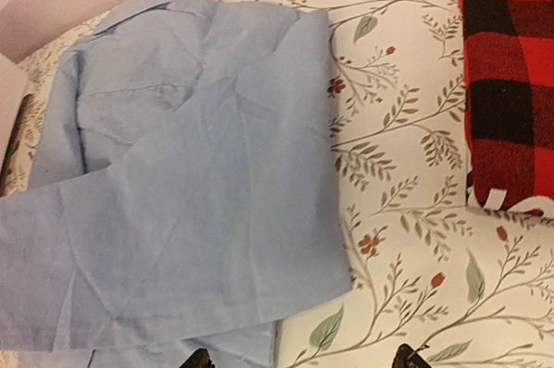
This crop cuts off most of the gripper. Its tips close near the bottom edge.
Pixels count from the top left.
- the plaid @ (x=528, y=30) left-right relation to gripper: right
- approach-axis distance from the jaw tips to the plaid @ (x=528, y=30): 10.8 cm
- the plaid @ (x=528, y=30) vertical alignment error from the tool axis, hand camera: up 12.4 cm
